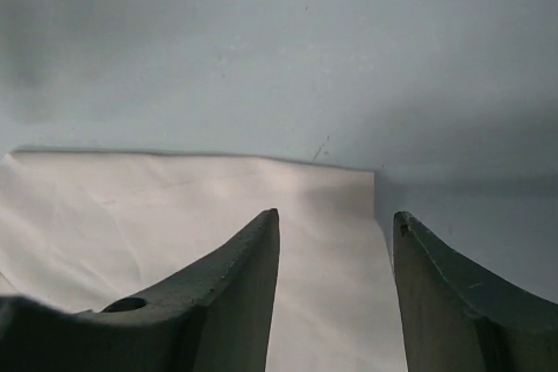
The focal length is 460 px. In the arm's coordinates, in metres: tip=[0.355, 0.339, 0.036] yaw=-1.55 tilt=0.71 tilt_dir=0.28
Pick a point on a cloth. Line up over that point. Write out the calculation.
Cloth: pixel (73, 231)
Going straight down, the gripper lands at: (345, 195)
Error right in the picture ≈ -0.128 m
Error up in the picture ≈ -0.026 m
Picture right, in the arm's axes = (cos(yaw), sin(yaw)) = (cos(-1.55), sin(-1.55)) = (0.021, -1.000)
Picture up, in the arm's axes = (-sin(yaw), cos(yaw)) = (1.000, 0.021)
Move = error right * picture right + error up * picture up = -0.128 * (0.021, -1.000) + (-0.026) * (1.000, 0.021) = (-0.029, 0.127) m
Goal = tip + move = (0.355, 0.339) + (-0.029, 0.127) = (0.326, 0.466) m
Length of the move = sqrt((-0.029)^2 + 0.127^2) = 0.130 m
Already lined up (within 0.02 m)? 0.130 >= 0.02, so no
